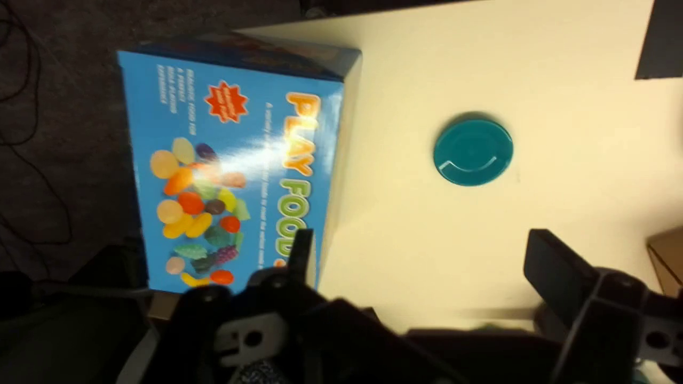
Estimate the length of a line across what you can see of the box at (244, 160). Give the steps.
Actual span: about 21.0 cm
Opposite edges: (135, 174), (336, 149)
Span in pixels = sqrt((336 - 135)^2 + (174 - 149)^2) = 203 px
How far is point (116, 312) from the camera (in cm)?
139.0
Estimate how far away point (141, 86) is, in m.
0.36
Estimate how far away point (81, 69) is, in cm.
150.9
